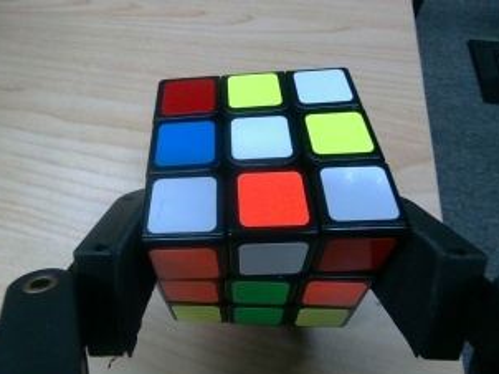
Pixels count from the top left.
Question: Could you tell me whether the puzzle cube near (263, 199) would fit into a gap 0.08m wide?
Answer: yes

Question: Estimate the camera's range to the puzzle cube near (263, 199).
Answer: Its depth is about 75mm.

